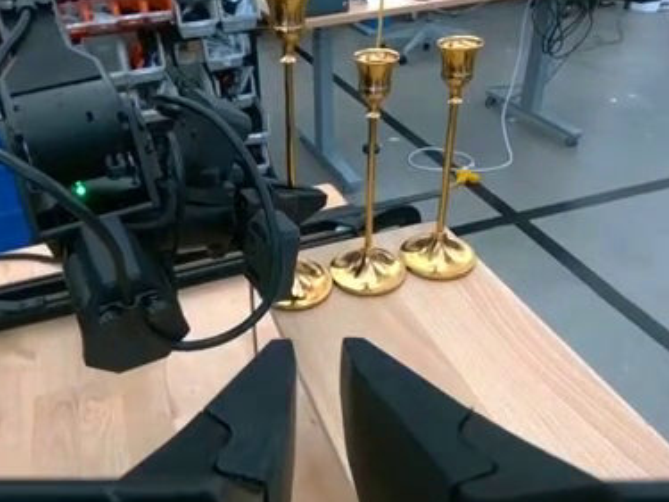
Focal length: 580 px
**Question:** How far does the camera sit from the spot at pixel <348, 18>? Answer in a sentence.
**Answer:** The spot at pixel <348, 18> sits 2.3 meters from the camera.

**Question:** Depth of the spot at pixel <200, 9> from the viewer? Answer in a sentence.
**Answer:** The range from the camera to the spot at pixel <200, 9> is 2.2 meters.

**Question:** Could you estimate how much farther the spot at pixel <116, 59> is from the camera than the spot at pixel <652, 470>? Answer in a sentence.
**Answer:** The offset in depth of the spot at pixel <116, 59> relative to the spot at pixel <652, 470> is 1.8 meters.

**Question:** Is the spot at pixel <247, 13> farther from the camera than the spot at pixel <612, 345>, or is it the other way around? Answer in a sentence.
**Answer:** Measured from the camera, the farther of the spot at pixel <247, 13> and the spot at pixel <612, 345> is the spot at pixel <247, 13>.

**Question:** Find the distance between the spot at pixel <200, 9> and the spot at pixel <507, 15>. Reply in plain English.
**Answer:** Straight-line distance, the spot at pixel <200, 9> to the spot at pixel <507, 15>: 3.6 meters.

